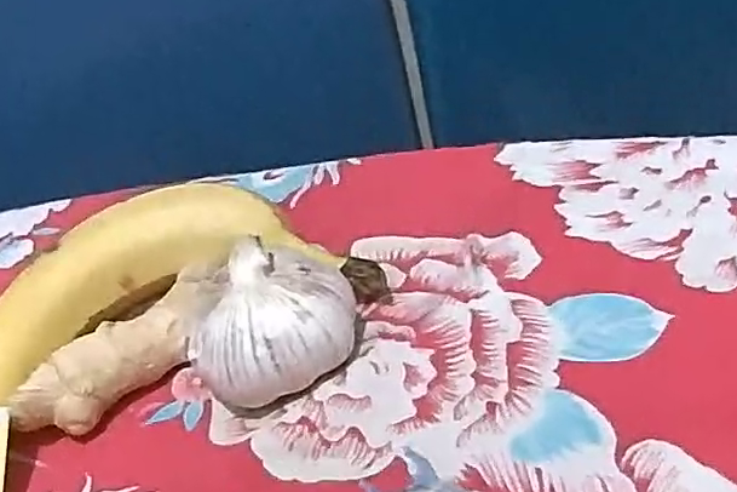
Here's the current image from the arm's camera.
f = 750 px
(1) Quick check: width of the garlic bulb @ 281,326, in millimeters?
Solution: 42 mm.
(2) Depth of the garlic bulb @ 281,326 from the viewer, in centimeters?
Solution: 21.6 cm.
